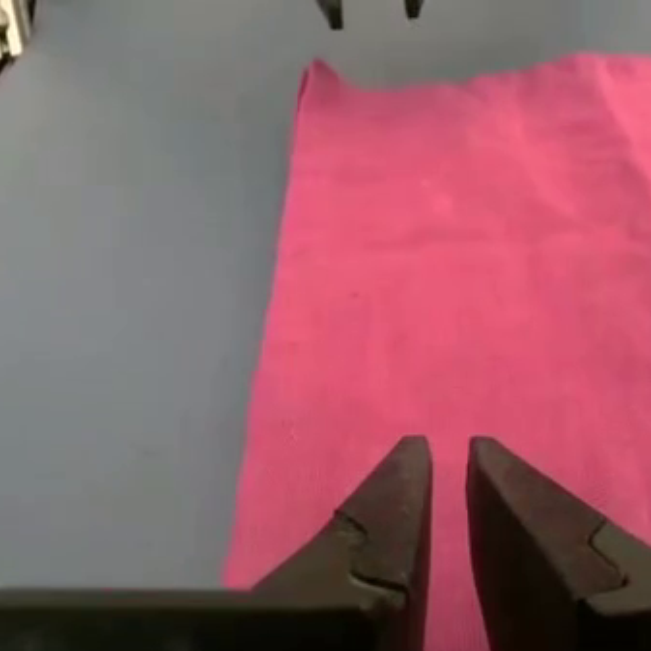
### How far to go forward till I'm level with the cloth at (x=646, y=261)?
3.1 inches

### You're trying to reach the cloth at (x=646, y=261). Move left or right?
right

